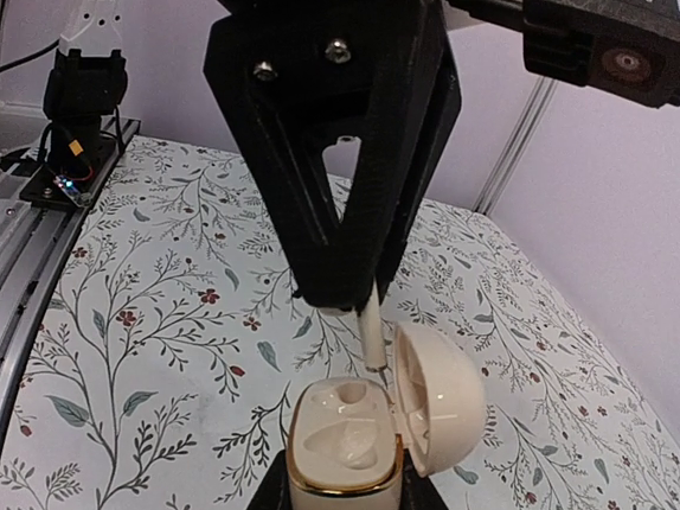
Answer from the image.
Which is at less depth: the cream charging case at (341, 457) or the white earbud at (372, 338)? the cream charging case
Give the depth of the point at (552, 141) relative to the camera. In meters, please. approximately 0.717 meters
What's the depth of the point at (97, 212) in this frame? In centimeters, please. approximately 36.8 centimeters
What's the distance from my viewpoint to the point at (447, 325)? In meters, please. approximately 0.427 meters
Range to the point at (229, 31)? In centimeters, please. approximately 9.9 centimeters
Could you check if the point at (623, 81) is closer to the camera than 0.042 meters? no
